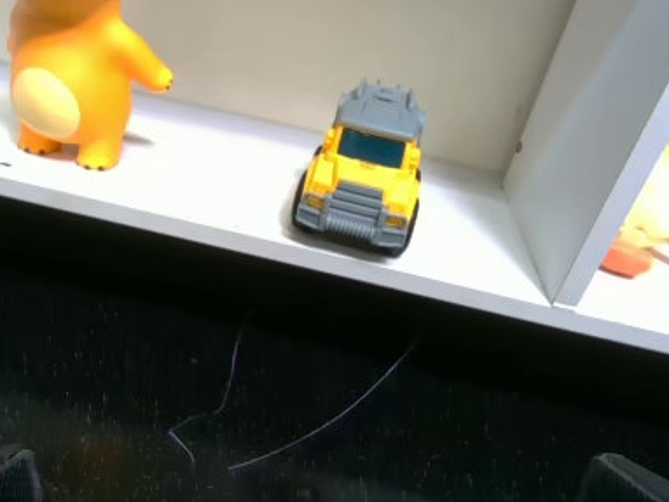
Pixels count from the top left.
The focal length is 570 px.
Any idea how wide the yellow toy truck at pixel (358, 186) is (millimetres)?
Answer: 52 millimetres wide.
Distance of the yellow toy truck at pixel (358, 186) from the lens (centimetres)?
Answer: Around 27.1 centimetres.
